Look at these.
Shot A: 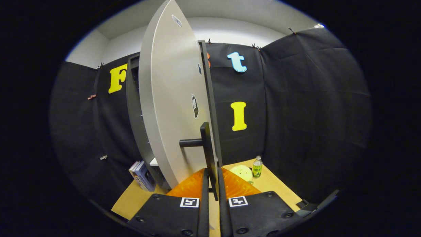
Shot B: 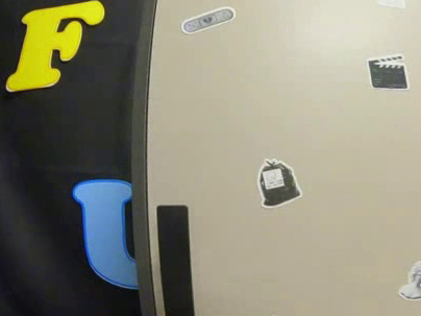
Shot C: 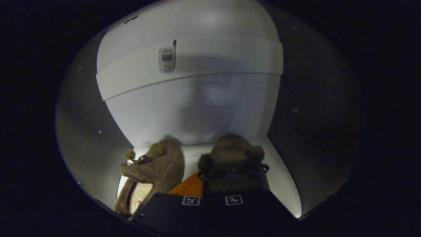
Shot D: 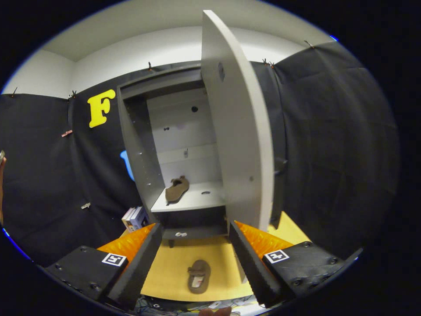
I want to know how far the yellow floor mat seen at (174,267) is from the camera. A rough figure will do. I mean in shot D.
481 mm from the camera.
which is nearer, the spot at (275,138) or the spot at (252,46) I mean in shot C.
the spot at (252,46)
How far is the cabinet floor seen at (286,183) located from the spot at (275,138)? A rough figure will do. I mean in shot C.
Somewhere around 106 mm.
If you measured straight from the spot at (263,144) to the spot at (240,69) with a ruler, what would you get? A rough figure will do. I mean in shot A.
It comes to 952 mm.
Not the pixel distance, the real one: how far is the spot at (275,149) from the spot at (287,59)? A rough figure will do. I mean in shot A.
Around 1045 mm.
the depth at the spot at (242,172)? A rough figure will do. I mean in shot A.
I'd estimate 670 mm.
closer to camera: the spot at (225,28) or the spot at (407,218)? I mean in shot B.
It's the spot at (407,218).
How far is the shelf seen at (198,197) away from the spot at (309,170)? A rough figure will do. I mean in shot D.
Estimated: 893 mm.
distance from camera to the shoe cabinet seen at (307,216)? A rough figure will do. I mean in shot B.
332 mm or so.
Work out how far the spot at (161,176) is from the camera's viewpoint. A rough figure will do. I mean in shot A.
548 mm, roughly.
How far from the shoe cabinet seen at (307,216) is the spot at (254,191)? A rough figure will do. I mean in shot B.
Around 62 mm.
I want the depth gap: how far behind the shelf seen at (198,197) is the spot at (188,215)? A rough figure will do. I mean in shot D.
168 mm more distance.
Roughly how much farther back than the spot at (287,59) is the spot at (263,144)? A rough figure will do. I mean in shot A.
459 mm more distance.
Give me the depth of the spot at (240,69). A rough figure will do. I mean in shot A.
Around 984 mm.
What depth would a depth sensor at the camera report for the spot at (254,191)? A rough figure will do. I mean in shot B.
Close to 343 mm.
